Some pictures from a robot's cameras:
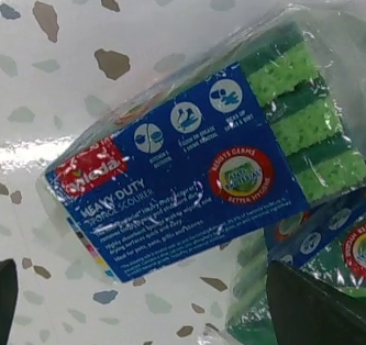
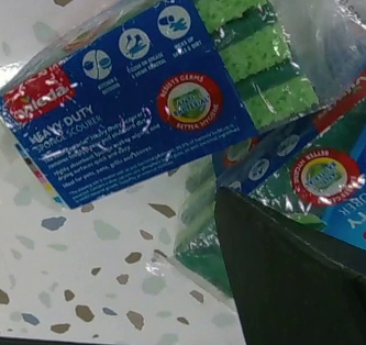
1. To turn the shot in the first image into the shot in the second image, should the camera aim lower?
Yes
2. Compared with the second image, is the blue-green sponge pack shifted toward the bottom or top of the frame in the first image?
Bottom
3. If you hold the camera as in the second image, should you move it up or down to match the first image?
Up
